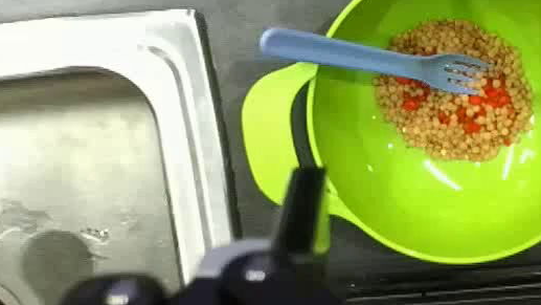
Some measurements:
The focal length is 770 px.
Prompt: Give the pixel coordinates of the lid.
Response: I can't spot any lid.

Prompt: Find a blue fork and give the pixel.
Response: [386, 59]

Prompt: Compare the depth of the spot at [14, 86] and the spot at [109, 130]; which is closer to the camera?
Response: Pretty sure it's the spot at [14, 86].

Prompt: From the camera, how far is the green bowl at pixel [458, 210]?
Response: Somewhere near 20.2 inches.

